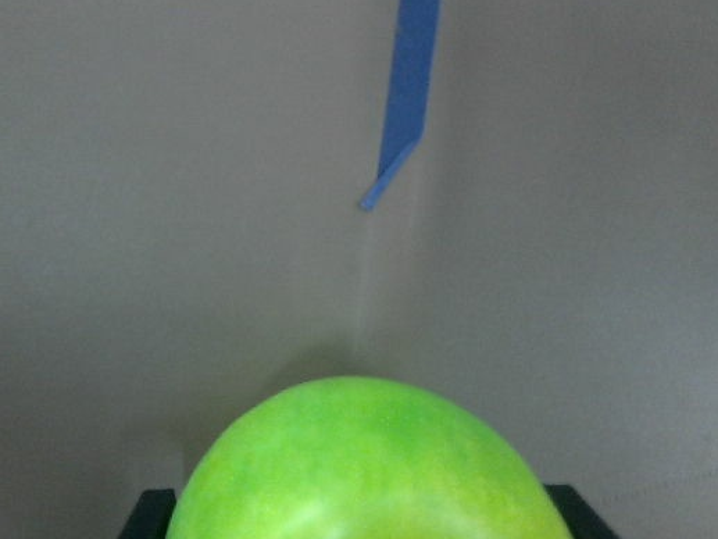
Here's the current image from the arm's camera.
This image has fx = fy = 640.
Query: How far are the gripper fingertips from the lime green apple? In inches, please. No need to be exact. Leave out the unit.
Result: 2
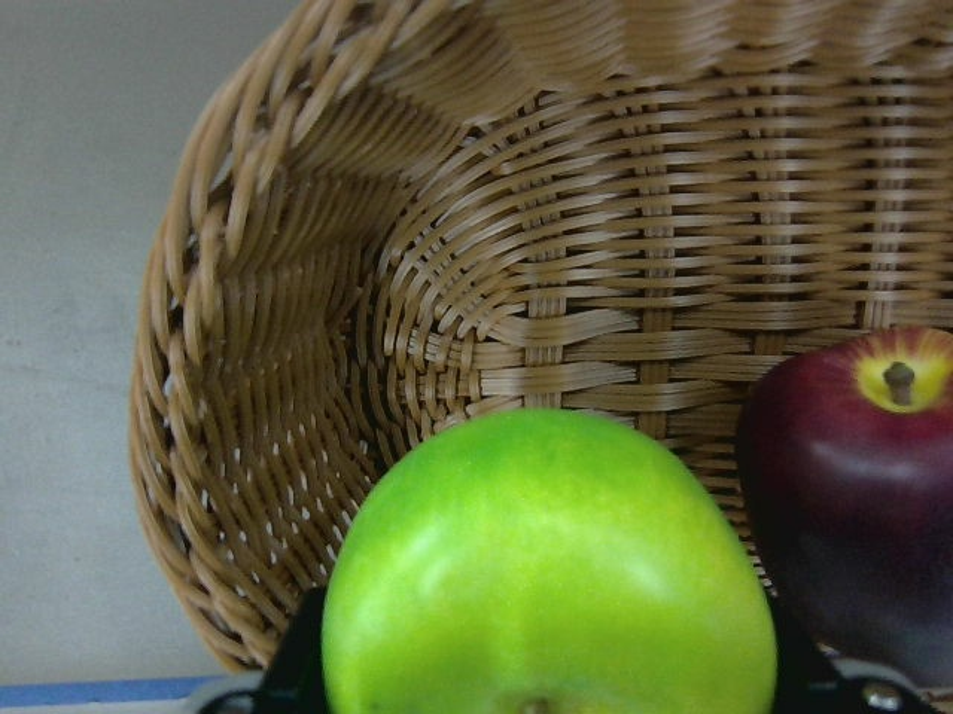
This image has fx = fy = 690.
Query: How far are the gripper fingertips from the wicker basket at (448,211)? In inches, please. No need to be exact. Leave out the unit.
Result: 4
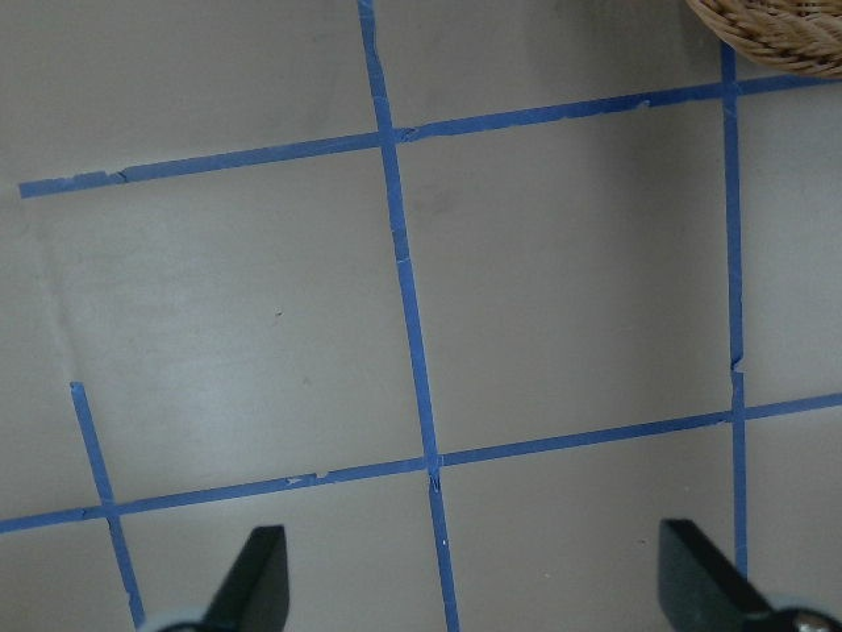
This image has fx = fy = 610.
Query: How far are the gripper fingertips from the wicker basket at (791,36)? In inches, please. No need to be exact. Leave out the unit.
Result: 14
